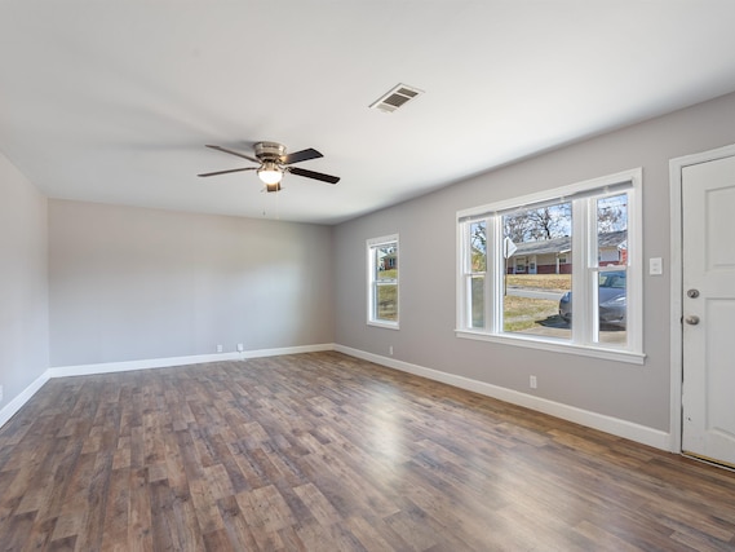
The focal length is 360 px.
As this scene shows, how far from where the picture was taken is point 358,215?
6534 millimetres

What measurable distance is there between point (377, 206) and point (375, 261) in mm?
1106

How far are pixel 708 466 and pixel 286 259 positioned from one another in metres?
6.29

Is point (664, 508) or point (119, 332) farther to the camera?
point (119, 332)

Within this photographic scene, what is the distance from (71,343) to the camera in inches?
213

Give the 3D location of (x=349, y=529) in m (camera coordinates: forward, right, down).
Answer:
(1.90, -0.09, 1.32)

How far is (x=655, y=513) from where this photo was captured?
6.46 feet

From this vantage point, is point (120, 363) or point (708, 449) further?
point (120, 363)

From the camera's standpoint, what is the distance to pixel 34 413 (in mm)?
3797

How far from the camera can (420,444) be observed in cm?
291

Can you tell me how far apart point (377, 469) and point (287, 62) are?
105 inches

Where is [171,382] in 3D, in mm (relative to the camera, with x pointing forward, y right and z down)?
(4998, -2669, 1443)

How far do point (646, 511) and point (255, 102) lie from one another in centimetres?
348

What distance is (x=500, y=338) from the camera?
4.00m

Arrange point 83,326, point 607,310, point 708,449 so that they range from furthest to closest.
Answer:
point 83,326, point 607,310, point 708,449

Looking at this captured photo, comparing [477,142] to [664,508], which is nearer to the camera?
[664,508]

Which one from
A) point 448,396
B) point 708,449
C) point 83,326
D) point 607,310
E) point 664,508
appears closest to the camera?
point 664,508

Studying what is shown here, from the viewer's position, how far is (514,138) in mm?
3197

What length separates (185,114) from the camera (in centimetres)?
273

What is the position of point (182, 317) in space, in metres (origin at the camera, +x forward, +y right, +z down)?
(6.16, -3.09, 0.69)

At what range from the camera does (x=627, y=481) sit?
7.53ft

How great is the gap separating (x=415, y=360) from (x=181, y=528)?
3740 millimetres

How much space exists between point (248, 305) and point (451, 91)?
5393mm
